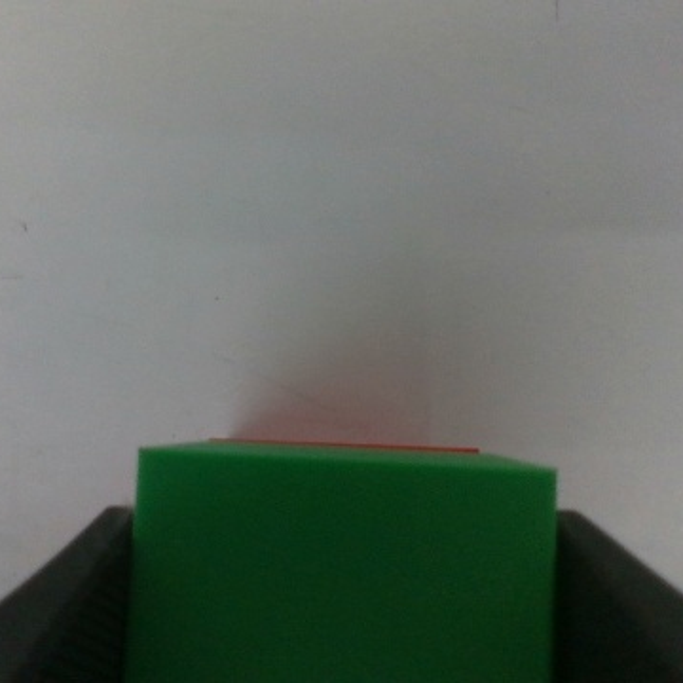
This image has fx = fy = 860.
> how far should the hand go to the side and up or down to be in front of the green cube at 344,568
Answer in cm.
0.1 cm to the right; 1.1 cm up.
